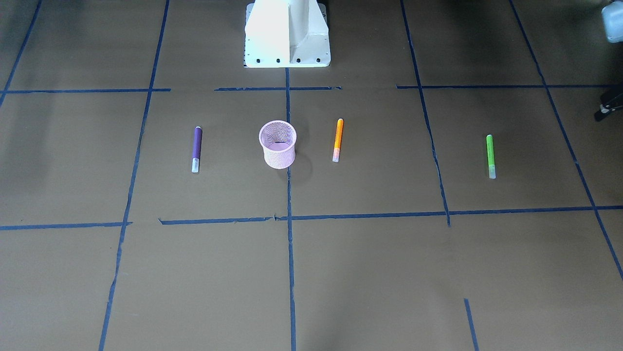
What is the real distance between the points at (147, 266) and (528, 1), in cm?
149.8
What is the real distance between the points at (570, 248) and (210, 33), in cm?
118.5
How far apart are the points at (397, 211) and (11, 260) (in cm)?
91.1
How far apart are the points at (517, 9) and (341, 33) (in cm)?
64.6
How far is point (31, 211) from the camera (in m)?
0.814
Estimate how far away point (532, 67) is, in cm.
107.8
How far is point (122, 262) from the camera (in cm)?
77.7
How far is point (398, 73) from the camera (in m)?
1.043
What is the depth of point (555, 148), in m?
0.954
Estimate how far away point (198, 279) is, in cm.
77.0
